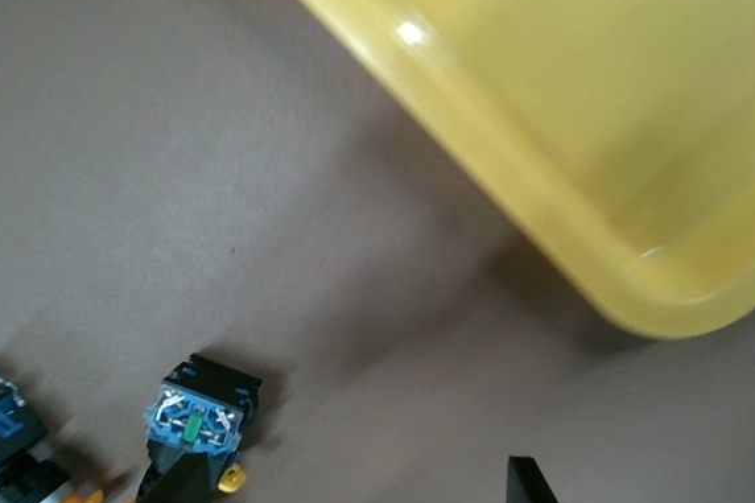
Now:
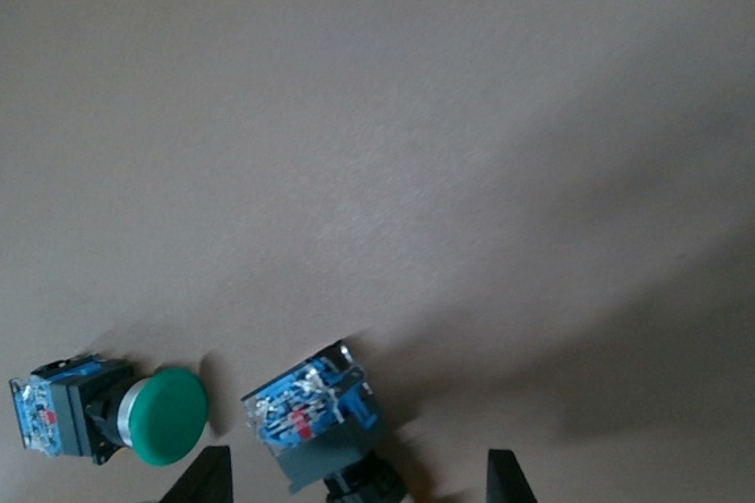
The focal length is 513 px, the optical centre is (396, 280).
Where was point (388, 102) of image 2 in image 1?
out of view
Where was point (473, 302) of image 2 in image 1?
[90, 312]
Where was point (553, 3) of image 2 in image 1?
[84, 57]
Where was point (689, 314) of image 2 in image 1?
[252, 295]
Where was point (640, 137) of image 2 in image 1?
[180, 162]
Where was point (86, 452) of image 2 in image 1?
out of view
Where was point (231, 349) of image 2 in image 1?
out of view
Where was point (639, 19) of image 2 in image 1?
[153, 67]
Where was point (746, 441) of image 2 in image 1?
[317, 384]
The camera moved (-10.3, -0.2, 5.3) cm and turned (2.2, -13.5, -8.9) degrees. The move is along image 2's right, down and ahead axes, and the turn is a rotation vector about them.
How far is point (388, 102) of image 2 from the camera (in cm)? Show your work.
Same point in image 1: out of view, so can't triangulate
Depth by eye ≈ 17.8 cm
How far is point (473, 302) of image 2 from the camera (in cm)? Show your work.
Same point in image 1: (90, 312)
Lens distortion: small
Without the rotation = (90, 312) rotated by (-2.2, 13.5, 8.9) degrees = (233, 293)
Disparity in x = 233 - 473 = -240 px
Pixels from centre = 233 - 396 = -163 px
Depth = (focal length * move right - pixels from centre * move ahead) / disparity = (513 * (-10.3) - (-163) * 5.3) / (-240) = (-5283.9 - (-863.9)) / (-240) = -4420 / (-240) = 18.4 cm
